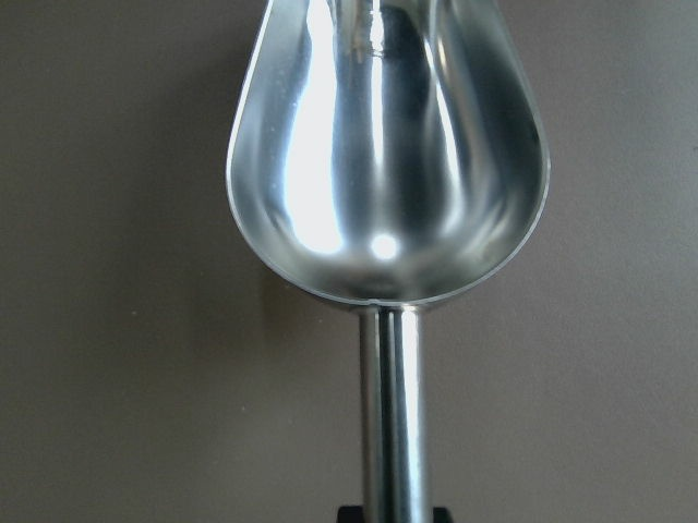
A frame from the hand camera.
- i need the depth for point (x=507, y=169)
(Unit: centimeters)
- 15.1 cm
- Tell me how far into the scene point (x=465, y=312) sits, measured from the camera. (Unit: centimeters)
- 21.0 cm
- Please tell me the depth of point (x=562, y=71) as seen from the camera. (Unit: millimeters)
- 217 mm
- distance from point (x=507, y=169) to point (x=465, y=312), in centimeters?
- 7.7 cm
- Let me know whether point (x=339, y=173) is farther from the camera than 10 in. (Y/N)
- N
